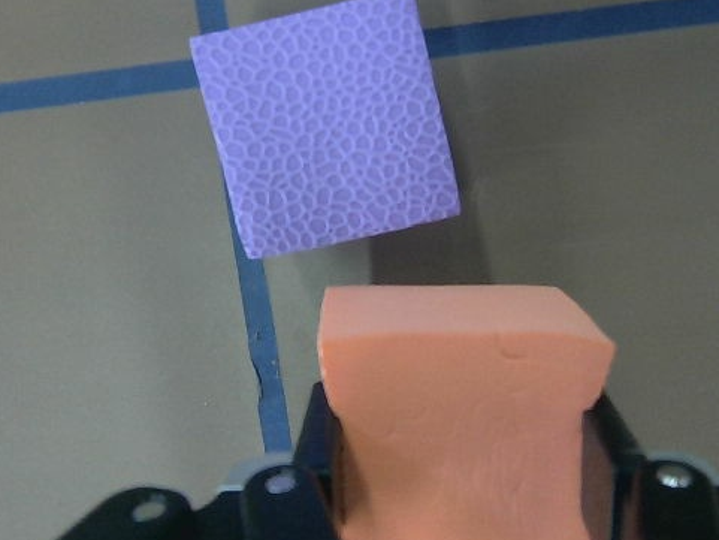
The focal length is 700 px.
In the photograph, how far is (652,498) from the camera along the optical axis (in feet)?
0.34

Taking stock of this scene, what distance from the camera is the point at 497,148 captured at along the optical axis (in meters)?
0.24

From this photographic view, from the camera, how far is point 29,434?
268 millimetres

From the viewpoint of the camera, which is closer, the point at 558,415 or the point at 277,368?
the point at 558,415

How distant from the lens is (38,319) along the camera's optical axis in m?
0.26

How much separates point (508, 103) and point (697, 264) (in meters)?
0.09

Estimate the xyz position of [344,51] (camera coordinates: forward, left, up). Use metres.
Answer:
(0.175, 0.004, 0.055)

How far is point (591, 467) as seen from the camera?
0.426ft

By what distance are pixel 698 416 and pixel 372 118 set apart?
0.551 feet

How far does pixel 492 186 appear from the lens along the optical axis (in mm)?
240

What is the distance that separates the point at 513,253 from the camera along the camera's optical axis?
244 millimetres

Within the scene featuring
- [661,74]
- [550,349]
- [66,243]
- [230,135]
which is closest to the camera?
[550,349]

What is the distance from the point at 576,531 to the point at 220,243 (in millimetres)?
156

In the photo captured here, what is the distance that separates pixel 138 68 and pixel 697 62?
190 mm

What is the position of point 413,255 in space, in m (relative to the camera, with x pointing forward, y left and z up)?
(0.246, -0.019, 0.005)

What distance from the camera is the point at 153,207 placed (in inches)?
9.83

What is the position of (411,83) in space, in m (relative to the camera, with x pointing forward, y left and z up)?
(0.176, -0.013, 0.047)

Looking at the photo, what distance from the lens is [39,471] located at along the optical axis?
0.27 m

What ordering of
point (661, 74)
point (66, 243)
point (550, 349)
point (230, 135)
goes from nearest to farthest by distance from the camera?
point (550, 349), point (230, 135), point (661, 74), point (66, 243)

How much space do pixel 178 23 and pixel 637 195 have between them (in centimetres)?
16.8

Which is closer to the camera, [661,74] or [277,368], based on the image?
[661,74]

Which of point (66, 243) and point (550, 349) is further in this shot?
point (66, 243)

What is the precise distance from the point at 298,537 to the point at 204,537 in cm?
2.2
